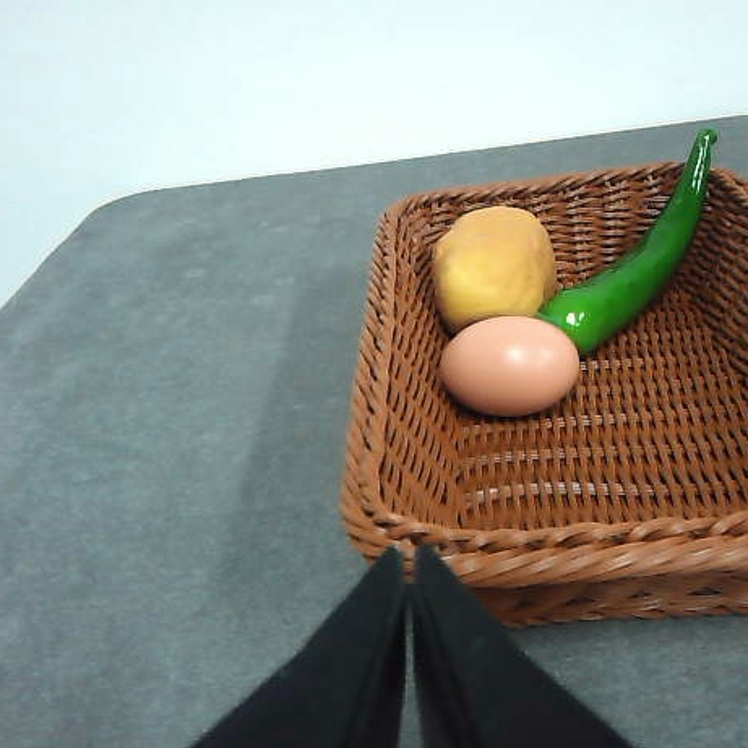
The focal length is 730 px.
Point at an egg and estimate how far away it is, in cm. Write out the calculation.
Position in the image: (510, 365)
Edges: (440, 366), (580, 366)
Size in the image = 580 − 440 = 140 px
Physical size ≈ 5.9 cm
Depth = focal length × physical size / size in the image = 730 × 5.9 / 140 = 30.8 cm
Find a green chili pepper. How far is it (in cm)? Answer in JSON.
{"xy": [635, 268], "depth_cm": 36.9}
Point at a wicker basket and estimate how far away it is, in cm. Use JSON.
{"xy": [641, 487], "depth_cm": 28.7}
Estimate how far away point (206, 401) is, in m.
0.389
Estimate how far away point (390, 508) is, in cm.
22.5
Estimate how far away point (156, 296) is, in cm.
50.5
